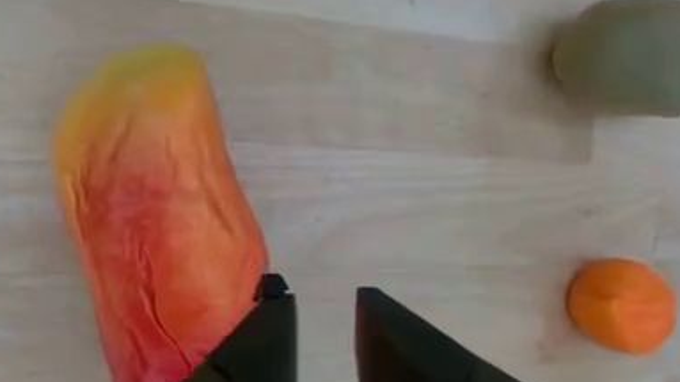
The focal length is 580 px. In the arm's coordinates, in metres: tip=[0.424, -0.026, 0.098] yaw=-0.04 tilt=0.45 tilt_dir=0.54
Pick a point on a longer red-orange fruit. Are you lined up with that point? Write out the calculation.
Longer red-orange fruit: pixel (164, 228)
Where the gripper would land: (233, 256)
Gap right in the picture ~ -0.019 m
Gap up in the picture ~ 0.008 m
Picture right, in the arm's axes = (cos(yaw), sin(yaw)) = (cos(-0.04), sin(-0.04)) = (0.999, -0.040)
Picture up, in the arm's axes = (-sin(yaw), cos(yaw)) = (0.040, 0.999)
Move = gap right * picture right + gap up * picture up = -0.019 * (0.999, -0.040) + 0.008 * (0.040, 0.999) = (-0.019, 0.009) m
New position = tip + move = (0.424, -0.026) + (-0.019, 0.009) = (0.405, -0.017) m
Length of the move = sqrt((-0.019)**2 + 0.009**2) = 0.021 m
Lined up (within 0.02 m)? 0.021 >= 0.02, so no
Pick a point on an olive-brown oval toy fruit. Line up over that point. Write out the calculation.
Olive-brown oval toy fruit: pixel (645, 52)
Where the gripper would land: (233, 256)
Gap right in the picture ~ 0.170 m
Gap up in the picture ~ 0.066 m
Picture right, in the arm's axes = (cos(yaw), sin(yaw)) = (cos(-0.04), sin(-0.04)) = (0.999, -0.040)
Picture up, in the arm's axes = (-sin(yaw), cos(yaw)) = (0.040, 0.999)
Move = gap right * picture right + gap up * picture up = 0.170 * (0.999, -0.040) + 0.066 * (0.040, 0.999) = (0.172, 0.059) m
New position = tip + move = (0.424, -0.026) + (0.172, 0.059) = (0.596, 0.033) m
Length of the move = sqrt(0.172**2 + 0.059**2) = 0.182 m
Lined up already (within 0.02 m)? 0.182 >= 0.02, so no
